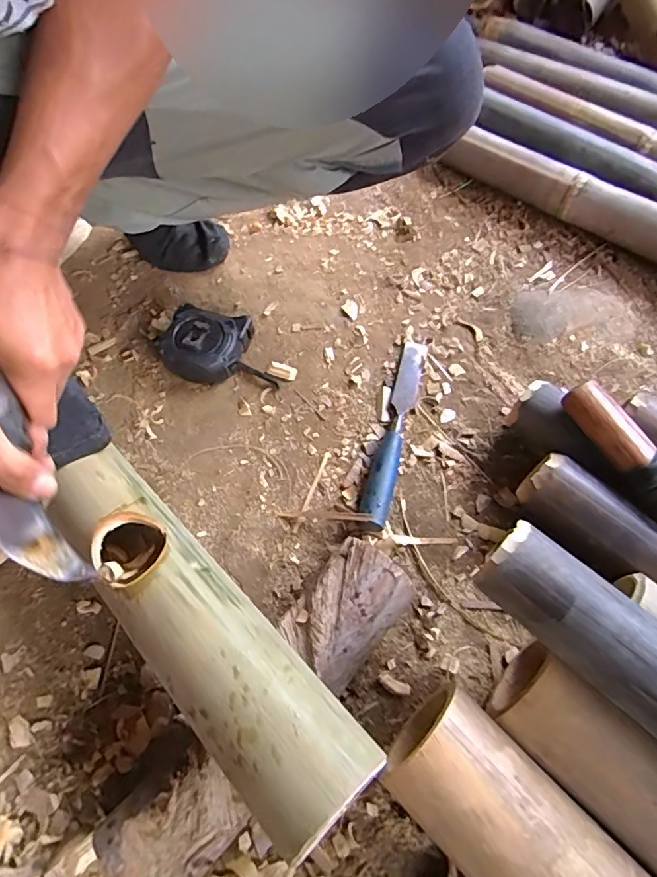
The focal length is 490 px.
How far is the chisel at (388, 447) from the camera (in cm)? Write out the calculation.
Opposite edges: (415, 341), (368, 530)
Physical size ≈ 19.7 cm
Apparent size = √((415 - 368)² + (530 - 341)²) = 195 px
Depth = focal length · physical size / apparent size = 490 · 19.7 / 195 = 49.5 cm
